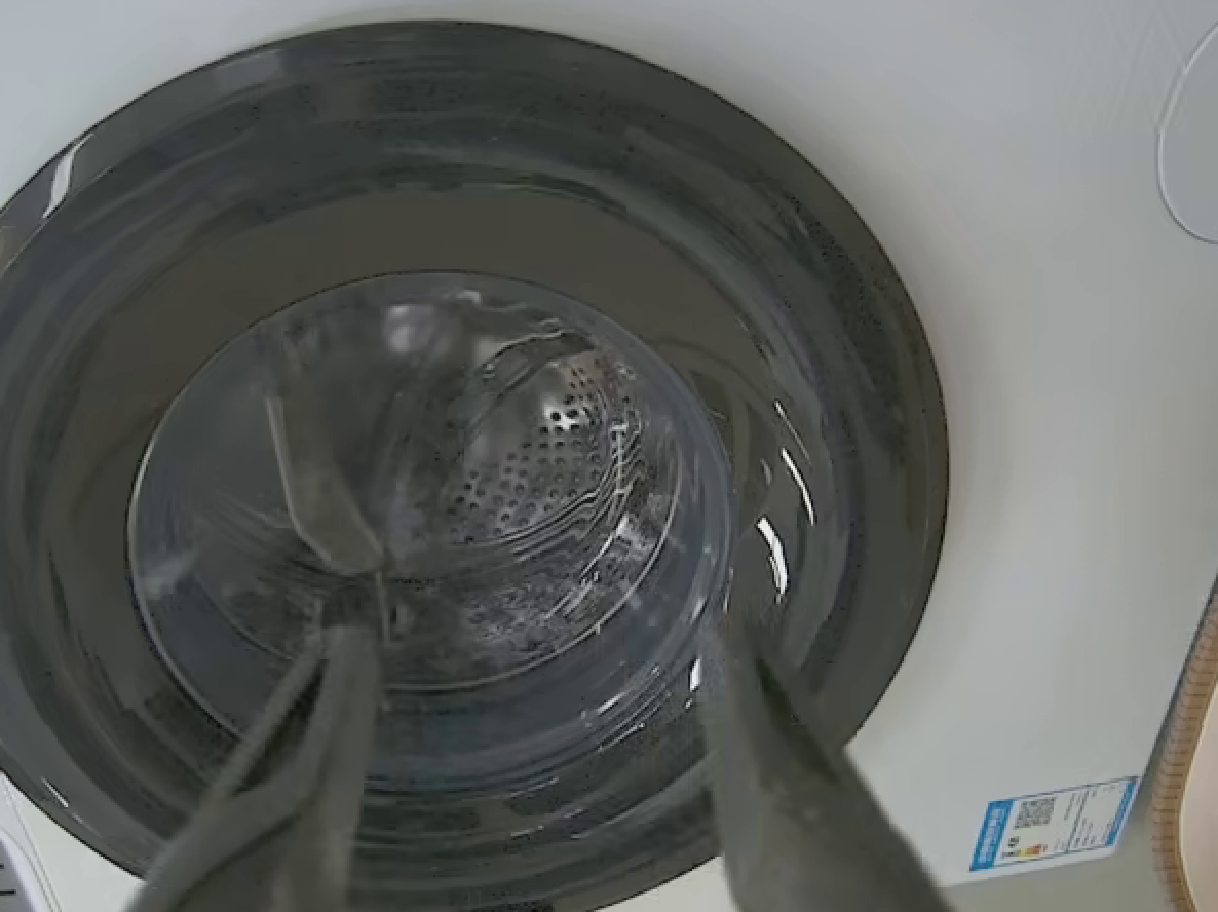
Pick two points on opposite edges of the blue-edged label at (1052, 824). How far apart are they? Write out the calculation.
Physical size ≈ 10.0 cm
Edge pixels: (979, 837), (1126, 811)
Apparent size = √((1126 − 979)² + (837 − 811)²) = 149 px
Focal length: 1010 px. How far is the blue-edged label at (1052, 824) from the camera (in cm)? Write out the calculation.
Depth = focal length × physical size / apparent size = 1010 × 10.0 / 149 = 67.8 cm
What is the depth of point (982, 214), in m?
0.427
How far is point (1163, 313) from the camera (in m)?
0.461
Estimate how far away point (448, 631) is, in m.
0.561
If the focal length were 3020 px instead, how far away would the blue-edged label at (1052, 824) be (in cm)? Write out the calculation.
Depth = focal length × physical size / apparent size = 3020 × 10.0 / 149 = 202.7 cm
